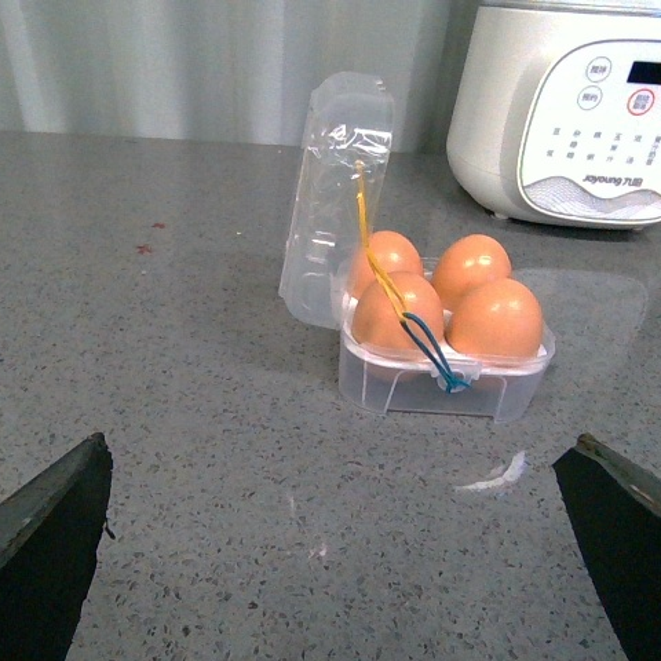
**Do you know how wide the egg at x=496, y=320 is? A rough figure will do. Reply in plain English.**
The physical width of the egg at x=496, y=320 comes out to 40mm.

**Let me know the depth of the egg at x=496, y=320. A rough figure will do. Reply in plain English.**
Looking through the camera, the egg at x=496, y=320 is about 243mm away.

